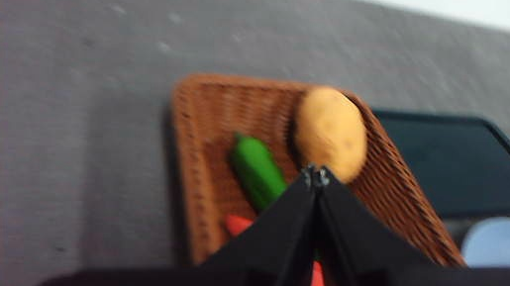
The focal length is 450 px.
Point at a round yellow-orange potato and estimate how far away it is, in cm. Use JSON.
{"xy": [330, 124], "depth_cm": 39.6}
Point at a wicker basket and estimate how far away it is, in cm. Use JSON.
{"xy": [213, 105], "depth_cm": 40.1}
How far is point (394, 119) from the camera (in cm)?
57.6
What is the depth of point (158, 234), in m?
0.33
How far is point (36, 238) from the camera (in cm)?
29.9
